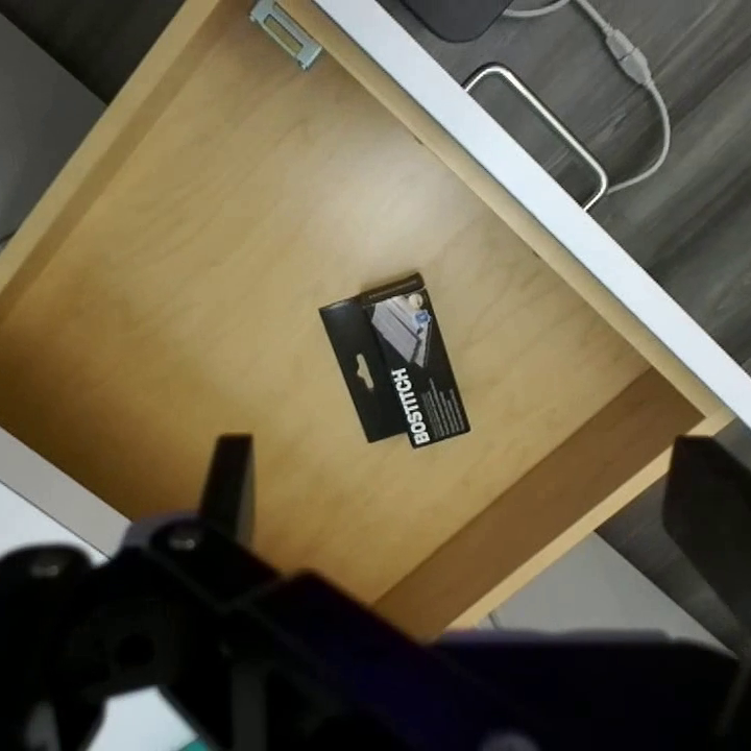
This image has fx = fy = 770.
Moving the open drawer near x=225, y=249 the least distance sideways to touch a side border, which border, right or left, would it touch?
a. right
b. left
b. left
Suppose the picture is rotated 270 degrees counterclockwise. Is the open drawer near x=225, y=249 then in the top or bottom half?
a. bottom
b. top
b. top
